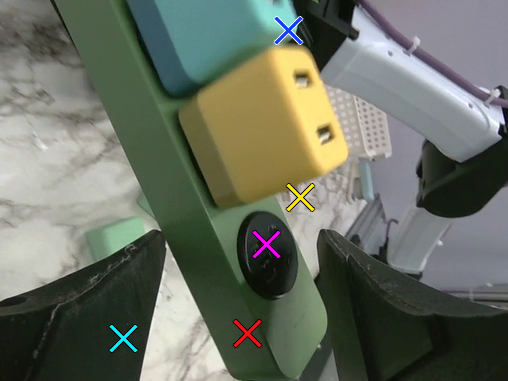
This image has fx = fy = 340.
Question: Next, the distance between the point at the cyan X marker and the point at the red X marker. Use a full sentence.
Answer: The distance of the point at the cyan X marker from the point at the red X marker is about 4.6 centimetres.

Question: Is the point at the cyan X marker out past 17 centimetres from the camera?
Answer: No.

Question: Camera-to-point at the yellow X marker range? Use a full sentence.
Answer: The distance between the lens and the point at the yellow X marker is 58.7 centimetres.

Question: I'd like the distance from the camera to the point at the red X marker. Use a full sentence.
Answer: The point at the red X marker lies at roughly 12.6 centimetres from the camera.

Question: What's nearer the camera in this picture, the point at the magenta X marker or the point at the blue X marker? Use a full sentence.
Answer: The point at the magenta X marker and the point at the blue X marker differ in depth, and the closer of them is the point at the blue X marker.

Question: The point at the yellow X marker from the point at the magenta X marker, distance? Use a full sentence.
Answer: The Euclidean distance from the point at the yellow X marker to the point at the magenta X marker measures 45.8 centimetres.

